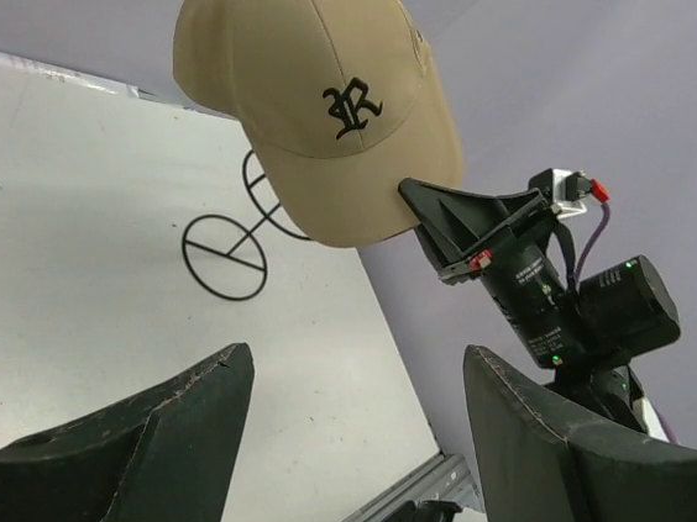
Projected onto the approach axis, the distance from the fingertips to the tan cap comes to 0.258 metres.
